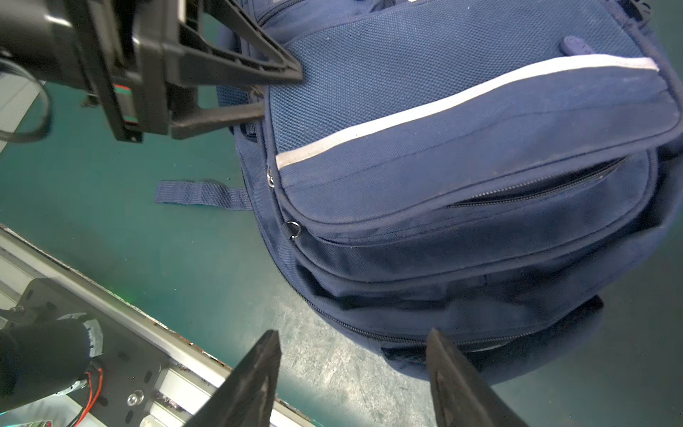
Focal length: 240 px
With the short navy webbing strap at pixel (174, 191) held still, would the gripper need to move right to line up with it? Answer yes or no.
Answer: No
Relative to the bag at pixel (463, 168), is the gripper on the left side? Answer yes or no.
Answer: Yes
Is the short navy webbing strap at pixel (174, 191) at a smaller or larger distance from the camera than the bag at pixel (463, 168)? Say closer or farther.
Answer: Farther
